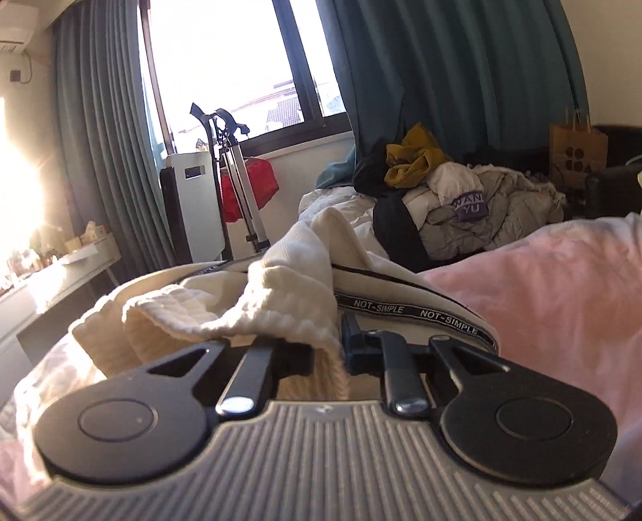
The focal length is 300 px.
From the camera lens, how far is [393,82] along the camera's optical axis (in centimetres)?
110.5

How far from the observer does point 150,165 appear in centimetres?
128.7

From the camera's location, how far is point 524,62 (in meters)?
1.051

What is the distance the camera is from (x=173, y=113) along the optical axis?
140.4cm

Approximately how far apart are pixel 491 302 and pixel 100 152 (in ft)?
6.269

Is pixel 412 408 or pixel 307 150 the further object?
pixel 307 150

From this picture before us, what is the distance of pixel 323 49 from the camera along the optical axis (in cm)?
128.4

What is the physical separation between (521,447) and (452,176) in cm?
88.8

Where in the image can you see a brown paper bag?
(578, 154)

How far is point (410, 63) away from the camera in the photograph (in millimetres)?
1110

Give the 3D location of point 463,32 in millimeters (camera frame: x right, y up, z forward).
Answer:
(645, 1031, 1035)

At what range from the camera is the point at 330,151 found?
1.339m

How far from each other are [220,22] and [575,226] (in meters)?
1.814

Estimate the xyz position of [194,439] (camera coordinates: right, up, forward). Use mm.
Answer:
(-24, -35, 43)

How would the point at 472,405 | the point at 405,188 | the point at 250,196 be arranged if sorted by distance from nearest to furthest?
the point at 472,405 → the point at 405,188 → the point at 250,196

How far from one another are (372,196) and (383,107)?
44.3 centimetres

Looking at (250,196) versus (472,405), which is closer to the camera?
(472,405)

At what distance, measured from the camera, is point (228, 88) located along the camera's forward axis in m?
1.384
